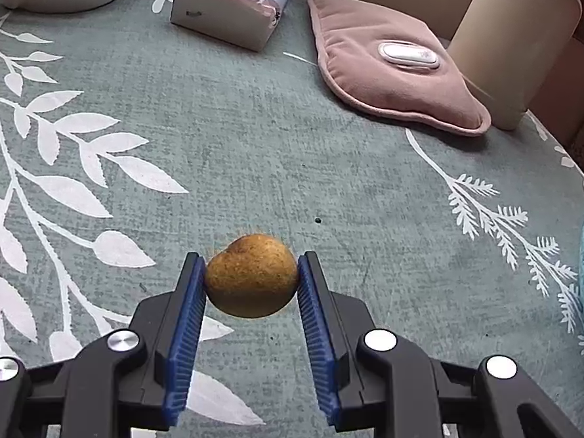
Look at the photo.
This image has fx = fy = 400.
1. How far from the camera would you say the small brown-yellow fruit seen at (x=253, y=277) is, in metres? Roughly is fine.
Somewhere near 0.11 metres.
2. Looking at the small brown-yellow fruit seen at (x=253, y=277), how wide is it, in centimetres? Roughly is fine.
The small brown-yellow fruit seen at (x=253, y=277): about 3 centimetres.
